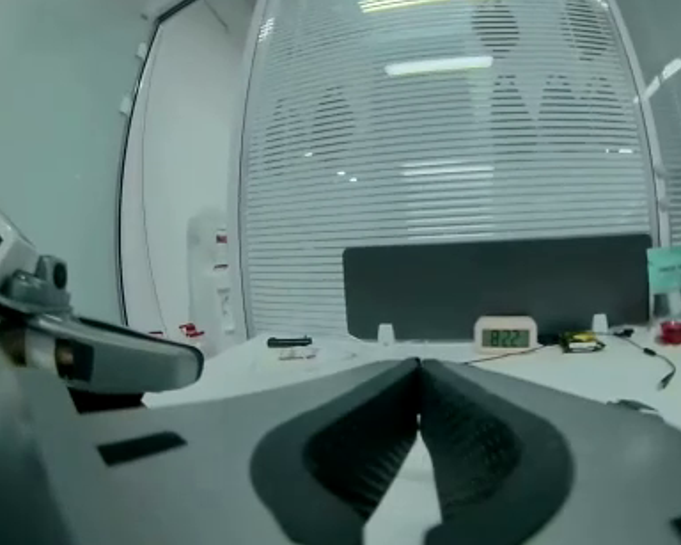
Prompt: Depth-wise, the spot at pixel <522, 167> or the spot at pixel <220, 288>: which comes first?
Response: spot at pixel <522, 167>

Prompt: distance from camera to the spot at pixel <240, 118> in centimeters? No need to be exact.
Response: 82

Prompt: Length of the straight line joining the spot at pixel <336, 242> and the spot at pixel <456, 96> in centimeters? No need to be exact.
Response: 54

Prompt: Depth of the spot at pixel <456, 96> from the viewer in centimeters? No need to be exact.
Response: 58

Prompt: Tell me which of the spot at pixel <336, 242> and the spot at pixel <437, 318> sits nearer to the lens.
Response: spot at pixel <437, 318>

